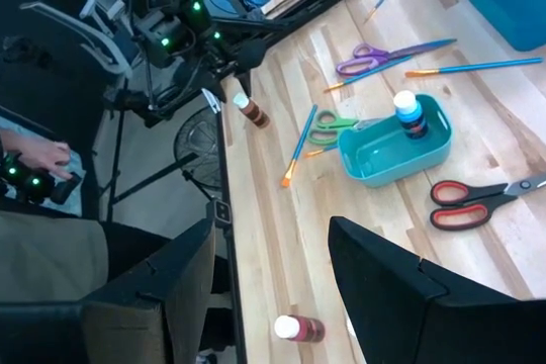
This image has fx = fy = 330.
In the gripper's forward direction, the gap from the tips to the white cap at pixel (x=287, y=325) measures 23.6 cm.
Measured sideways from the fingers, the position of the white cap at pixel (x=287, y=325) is 4.2 cm right.
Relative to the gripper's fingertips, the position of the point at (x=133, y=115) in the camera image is higher.
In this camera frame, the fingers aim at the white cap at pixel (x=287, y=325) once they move down.
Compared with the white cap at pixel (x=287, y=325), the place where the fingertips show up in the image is higher.
